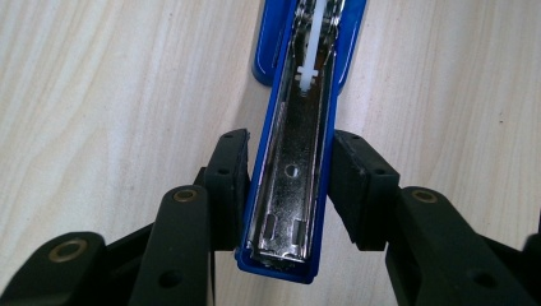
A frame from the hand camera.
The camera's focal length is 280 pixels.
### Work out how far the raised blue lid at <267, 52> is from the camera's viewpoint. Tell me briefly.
Somewhere near 0.141 m.

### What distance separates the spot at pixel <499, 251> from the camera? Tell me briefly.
Close to 0.061 m.

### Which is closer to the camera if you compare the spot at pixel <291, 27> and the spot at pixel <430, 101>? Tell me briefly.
The spot at pixel <291, 27> sits closer.

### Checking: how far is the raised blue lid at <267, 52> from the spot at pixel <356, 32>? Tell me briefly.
About 0.048 m, straight-line.

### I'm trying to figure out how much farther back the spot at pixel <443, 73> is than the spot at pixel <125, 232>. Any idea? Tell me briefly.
The spot at pixel <443, 73> is 0.021 m farther back.

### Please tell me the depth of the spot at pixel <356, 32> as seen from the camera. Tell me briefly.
Its depth is about 0.144 m.

